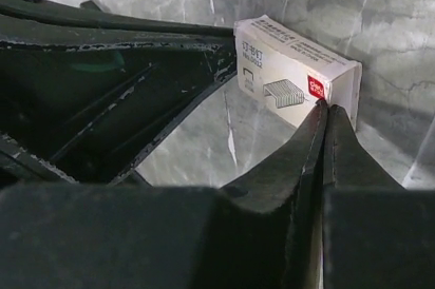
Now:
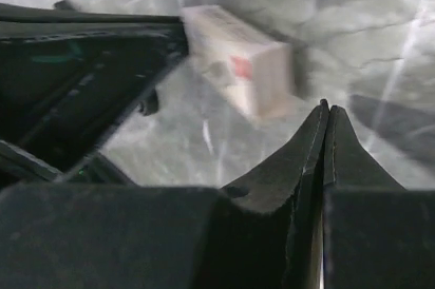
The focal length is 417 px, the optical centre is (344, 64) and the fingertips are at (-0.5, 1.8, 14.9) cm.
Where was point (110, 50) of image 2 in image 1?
[156, 62]
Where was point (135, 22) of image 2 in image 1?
[184, 33]
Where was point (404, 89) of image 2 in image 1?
out of view
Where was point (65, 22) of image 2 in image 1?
[110, 28]
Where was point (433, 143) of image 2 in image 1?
out of view
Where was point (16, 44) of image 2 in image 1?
[57, 52]
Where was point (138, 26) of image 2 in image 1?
[187, 38]
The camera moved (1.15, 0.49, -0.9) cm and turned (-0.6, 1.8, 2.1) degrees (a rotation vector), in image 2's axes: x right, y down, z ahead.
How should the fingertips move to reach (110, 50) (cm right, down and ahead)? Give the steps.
Match in image 1: (156, 62)
Lens distortion: too large to triangulate
Estimated depth ~ 17.1 cm
Right of the camera = (x - centre x) * depth / focal length = (110 - 344) * 17.1 / 417 = -9.6 cm
Down from the camera = (y - centre y) * depth / focal length = (50 - 64) * 17.1 / 417 = -0.6 cm
Offset = (right, down, depth) - fingertips = (-9.6, -0.6, 17.1) - (-0.5, 1.8, 14.9) = (-9.1, -2.4, 2.2) cm
Between the fingers? no
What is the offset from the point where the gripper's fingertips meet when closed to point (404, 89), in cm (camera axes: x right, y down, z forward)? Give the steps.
Match in image 1: out of view, so can't triangulate
Estimated depth ~ 13.6 cm
Right of the camera = (x - centre x) * depth / focal length = (404 - 344) * 13.6 / 417 = 2.0 cm
Down from the camera = (y - centre y) * depth / focal length = (89 - 64) * 13.6 / 417 = 0.8 cm
Offset = (right, down, depth) - fingertips = (2.0, 0.8, 13.6) - (-0.5, 1.8, 14.9) = (2.5, -1.0, -1.3) cm
Between the fingers? maybe
